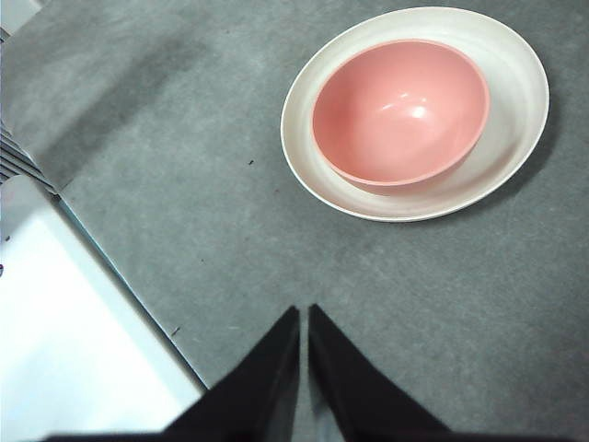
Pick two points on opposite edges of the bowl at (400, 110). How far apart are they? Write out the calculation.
Actual size ≈ 12.3 cm
Edge pixels: (313, 112), (486, 112)
Size in the image = 486 − 313 = 173 px
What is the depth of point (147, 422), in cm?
30.6
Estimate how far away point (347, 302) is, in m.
0.298
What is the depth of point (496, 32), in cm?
33.3
